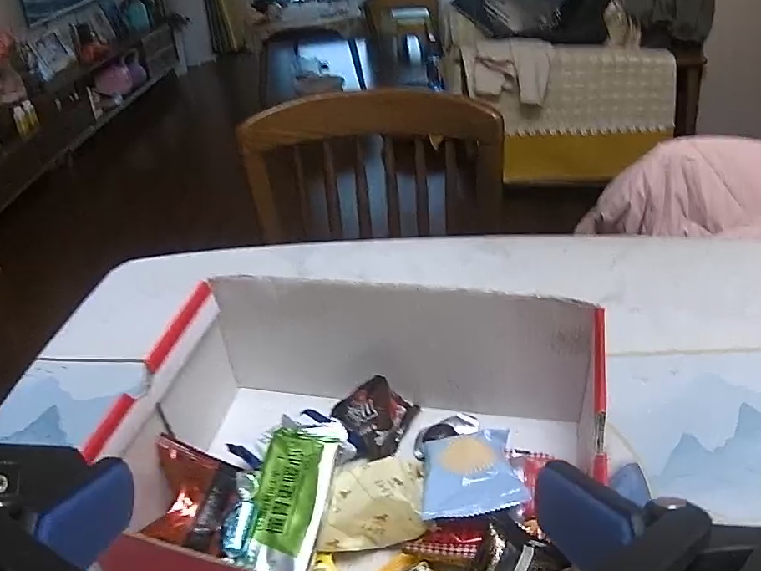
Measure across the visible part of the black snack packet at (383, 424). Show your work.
Actual size ≈ 5.0 cm
Opposite edges: (356, 389), (399, 444)
Apparent size = sqrt((399 - 356)^2 + (444 - 389)^2) = 70 px
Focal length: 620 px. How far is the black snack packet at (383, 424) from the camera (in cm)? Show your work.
Depth = focal length * actual size / apparent size = 620 * 5.0 / 70 = 44.3 cm
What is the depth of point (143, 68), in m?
3.82
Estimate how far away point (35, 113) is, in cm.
280.3
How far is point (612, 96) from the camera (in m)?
1.78
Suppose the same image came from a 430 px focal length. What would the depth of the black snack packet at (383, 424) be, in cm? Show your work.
Depth = focal length * actual size / apparent size = 430 * 5.0 / 70 = 30.7 cm
